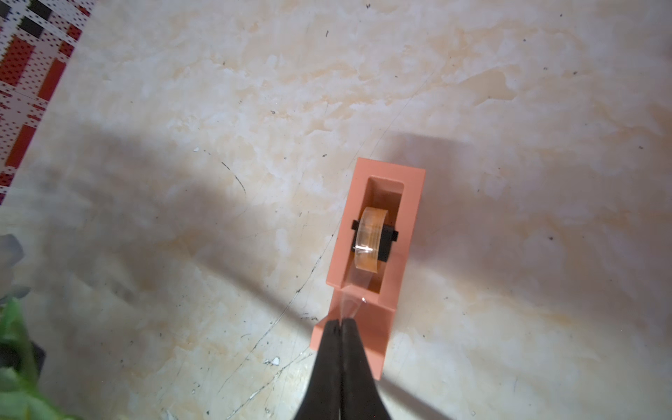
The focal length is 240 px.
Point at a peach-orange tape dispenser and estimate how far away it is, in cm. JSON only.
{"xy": [397, 184], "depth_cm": 14.6}
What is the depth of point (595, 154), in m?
0.167
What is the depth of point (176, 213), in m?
0.263
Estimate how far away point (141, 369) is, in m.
0.237
